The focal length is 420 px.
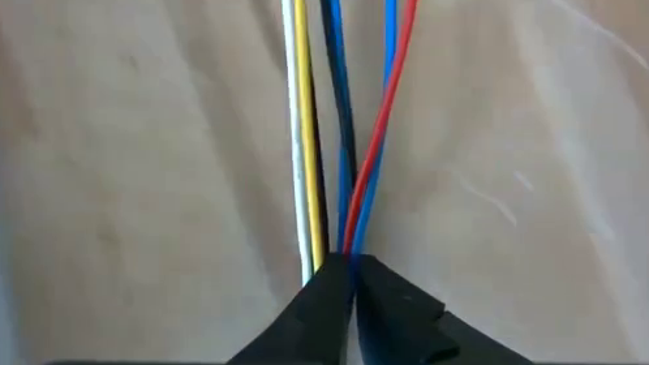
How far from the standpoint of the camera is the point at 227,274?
0.374ft

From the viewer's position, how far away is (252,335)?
0.114 m

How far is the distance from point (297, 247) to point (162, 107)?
0.172 ft

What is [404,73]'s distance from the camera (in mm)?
115

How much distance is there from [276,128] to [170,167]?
0.031 m

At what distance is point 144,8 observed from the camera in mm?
112

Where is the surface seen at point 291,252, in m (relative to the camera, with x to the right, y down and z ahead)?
(-0.009, 0.019, 0.115)

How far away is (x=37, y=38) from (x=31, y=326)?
0.079m

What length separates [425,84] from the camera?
0.379ft

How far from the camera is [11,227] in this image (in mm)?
112

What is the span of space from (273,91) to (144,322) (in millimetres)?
73

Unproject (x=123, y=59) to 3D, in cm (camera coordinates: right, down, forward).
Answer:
(-5.4, -3.3, 11.2)

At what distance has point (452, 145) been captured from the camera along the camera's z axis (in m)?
0.116

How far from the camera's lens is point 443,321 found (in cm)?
6.9
